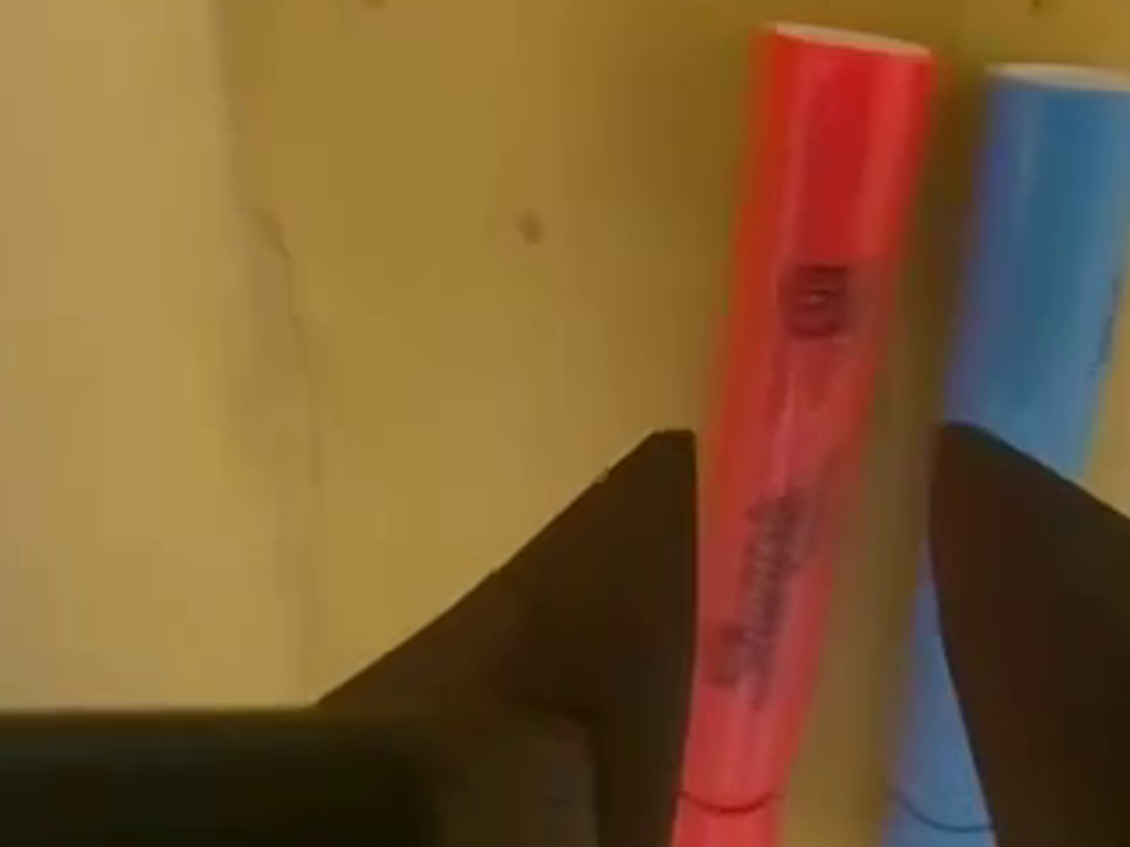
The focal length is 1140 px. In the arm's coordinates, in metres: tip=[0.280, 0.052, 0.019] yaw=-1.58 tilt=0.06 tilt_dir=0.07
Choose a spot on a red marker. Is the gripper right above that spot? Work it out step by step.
Red marker: at (802, 309)
Spot straight below the gripper: (812, 419)
Gap right in the image ~ -0.002 m
Gap up in the image ~ 0.012 m
Image right, in the arm's axes = (cos(yaw), sin(yaw)) = (cos(-1.58), sin(-1.58)) = (-0.009, -1.000)
Image up, in the arm's axes = (-sin(yaw), cos(yaw)) = (1.000, -0.009)
Move = gap right * image right + gap up * image up = -0.002 * (-0.009, -1.000) + 0.012 * (1.000, -0.009) = (0.012, 0.002) m
Goal = tip + move = (0.280, 0.052) + (0.012, 0.002) = (0.292, 0.054) m
Length of the move = sqrt(0.012**2 + 0.002**2) = 0.012 m
Lined up (within 0.02 m)? 0.012 < 0.02, so yes
